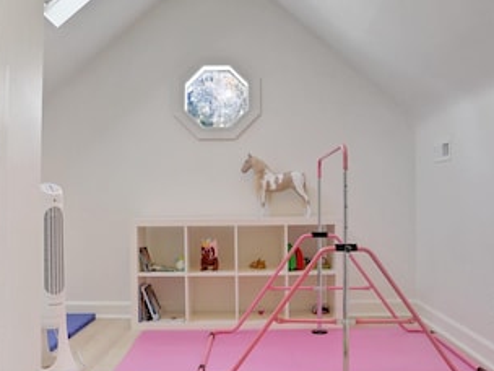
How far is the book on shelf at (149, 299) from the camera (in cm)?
427.0
